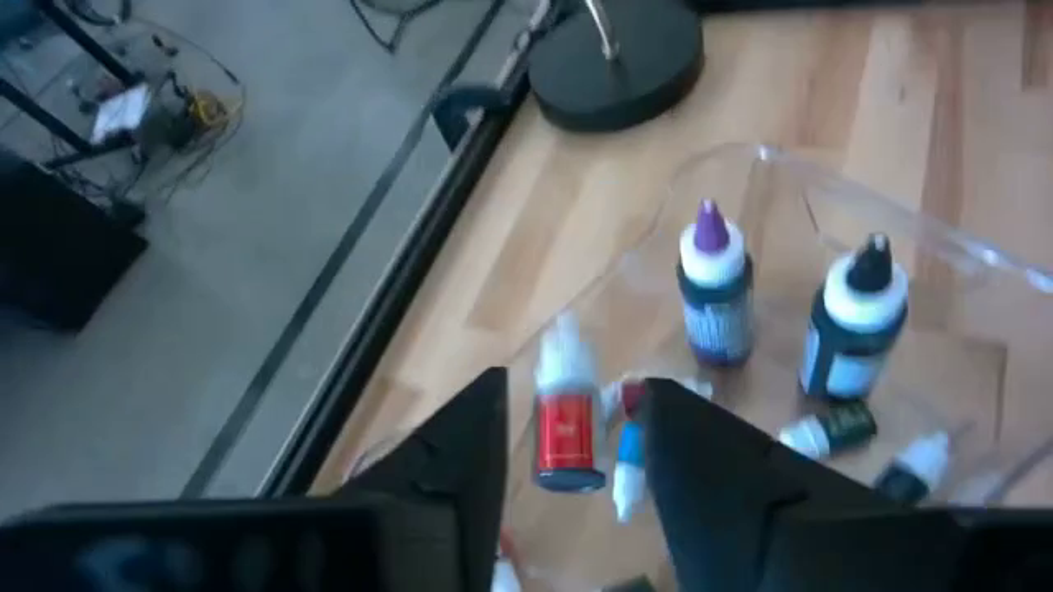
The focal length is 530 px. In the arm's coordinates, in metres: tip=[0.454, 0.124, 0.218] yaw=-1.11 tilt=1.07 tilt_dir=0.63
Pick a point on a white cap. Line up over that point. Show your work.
White cap: at (565, 362)
Where the gripper would land: (580, 394)
Error right in the image ≈ -0.001 m
Error up in the image ≈ 0.004 m
Image right, in the arm's axes = (cos(yaw), sin(yaw)) = (cos(-1.11), sin(-1.11)) = (0.445, -0.896)
Image up, in the arm's axes = (-sin(yaw), cos(yaw)) = (0.896, 0.445)
Move = error right × image right + error up × image up = -0.001 × (0.445, -0.896) + 0.004 × (0.896, 0.445) = (0.003, 0.003) m
New position = tip + move = (0.454, 0.124) + (0.003, 0.003) = (0.457, 0.127) m
Distance to move = √(0.003² + 0.003²) = 0.004 m
Lined up before moving (within 0.02 m)? 0.004 < 0.02, so yes
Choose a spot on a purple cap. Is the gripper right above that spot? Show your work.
Purple cap: at (711, 229)
Where the gripper would land: (580, 394)
Error right in the image ≈ 0.046 m
Error up in the image ≈ 0.115 m
Image right, in the arm's axes = (cos(yaw), sin(yaw)) = (cos(-1.11), sin(-1.11)) = (0.445, -0.896)
Image up, in the arm's axes = (-sin(yaw), cos(yaw)) = (0.896, 0.445)
Move = error right × image right + error up × image up = 0.046 × (0.445, -0.896) + 0.115 × (0.896, 0.445) = (0.124, 0.010) m
New position = tip + move = (0.454, 0.124) + (0.124, 0.010) = (0.578, 0.134) m
Distance to move = √(0.124² + 0.010²) = 0.124 m
Lined up (within 0.02 m)? 0.124 ≥ 0.02, so no
